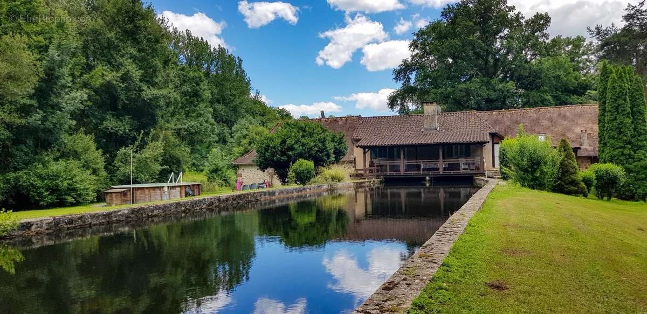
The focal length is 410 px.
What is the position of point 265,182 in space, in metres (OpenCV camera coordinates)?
(-4.00, 1.79, 28.20)

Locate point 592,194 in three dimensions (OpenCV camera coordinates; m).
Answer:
(12.54, 1.76, 19.00)

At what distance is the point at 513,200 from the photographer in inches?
506

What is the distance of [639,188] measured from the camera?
17.8 meters

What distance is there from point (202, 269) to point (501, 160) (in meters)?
20.3

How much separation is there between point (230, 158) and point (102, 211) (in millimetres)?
21717

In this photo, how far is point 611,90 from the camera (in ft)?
62.8

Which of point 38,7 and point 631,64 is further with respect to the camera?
point 631,64

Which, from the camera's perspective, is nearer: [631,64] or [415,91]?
[631,64]

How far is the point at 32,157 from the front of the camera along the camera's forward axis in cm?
1630

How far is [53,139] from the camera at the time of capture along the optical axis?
17484 mm

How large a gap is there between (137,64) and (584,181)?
2532 centimetres

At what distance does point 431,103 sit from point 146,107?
838 inches

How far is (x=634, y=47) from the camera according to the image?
36.1 m

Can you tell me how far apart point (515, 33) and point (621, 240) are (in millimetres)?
37300

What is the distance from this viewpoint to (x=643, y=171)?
58.6 feet

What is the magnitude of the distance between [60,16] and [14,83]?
7.05 meters

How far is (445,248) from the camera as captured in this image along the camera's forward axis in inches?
257

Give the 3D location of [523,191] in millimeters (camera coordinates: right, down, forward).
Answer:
(7874, 1356, 16047)

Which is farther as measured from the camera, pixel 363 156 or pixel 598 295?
pixel 363 156

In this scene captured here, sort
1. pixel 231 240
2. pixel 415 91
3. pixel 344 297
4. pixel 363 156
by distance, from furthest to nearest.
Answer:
pixel 415 91, pixel 363 156, pixel 231 240, pixel 344 297

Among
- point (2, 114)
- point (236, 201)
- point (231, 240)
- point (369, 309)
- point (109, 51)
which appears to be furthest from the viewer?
point (109, 51)

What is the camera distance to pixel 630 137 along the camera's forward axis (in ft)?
60.8
